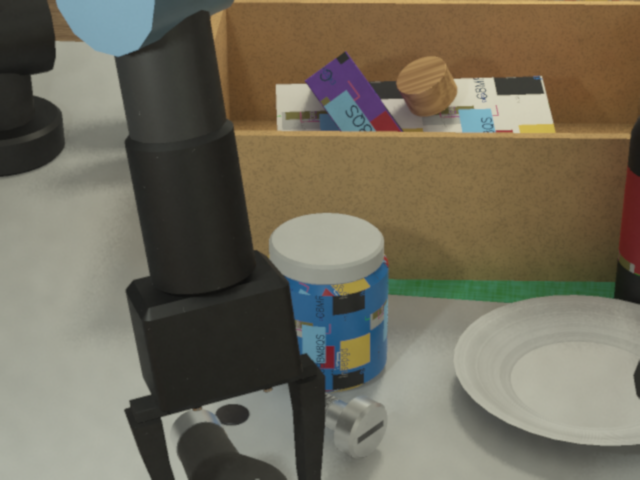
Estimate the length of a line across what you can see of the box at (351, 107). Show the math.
Physical size ≈ 3.9 cm
Opposite edges: (334, 120), (374, 91)
Apparent size = √((374 − 334)² + (120 − 91)²) = 49 px
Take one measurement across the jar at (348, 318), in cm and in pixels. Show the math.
Physical size ≈ 11.8 cm
Opposite edges: (315, 214), (369, 380)
Apparent size = √((369 − 315)² + (380 − 214)²) = 175 px
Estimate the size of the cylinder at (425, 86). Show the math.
Physical size ≈ 4.3 cm
Opposite edges: (403, 98), (450, 74)
Apparent size = √((450 − 403)² + (98 − 74)²) = 53 px
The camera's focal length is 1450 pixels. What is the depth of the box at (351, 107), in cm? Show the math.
Distance from the camera = focal length × physical size ÷ apparent size = 1450 × 3.9 ÷ 49 = 115.4 cm
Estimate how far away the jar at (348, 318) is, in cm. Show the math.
Distance from the camera = focal length × physical size ÷ apparent size = 1450 × 11.8 ÷ 175 = 97.8 cm
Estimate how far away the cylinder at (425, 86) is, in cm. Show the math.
Distance from the camera = focal length × physical size ÷ apparent size = 1450 × 4.3 ÷ 53 = 117.6 cm
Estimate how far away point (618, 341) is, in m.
1.022
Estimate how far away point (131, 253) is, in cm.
115.3
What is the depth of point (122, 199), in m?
1.236
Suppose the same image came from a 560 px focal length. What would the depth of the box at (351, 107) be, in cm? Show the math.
Distance from the camera = focal length × physical size ÷ apparent size = 560 × 3.9 ÷ 49 = 44.6 cm
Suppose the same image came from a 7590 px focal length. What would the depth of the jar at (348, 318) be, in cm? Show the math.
Distance from the camera = focal length × physical size ÷ apparent size = 7590 × 11.8 ÷ 175 = 511.8 cm
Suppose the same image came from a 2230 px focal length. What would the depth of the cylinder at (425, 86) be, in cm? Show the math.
Distance from the camera = focal length × physical size ÷ apparent size = 2230 × 4.3 ÷ 53 = 180.9 cm
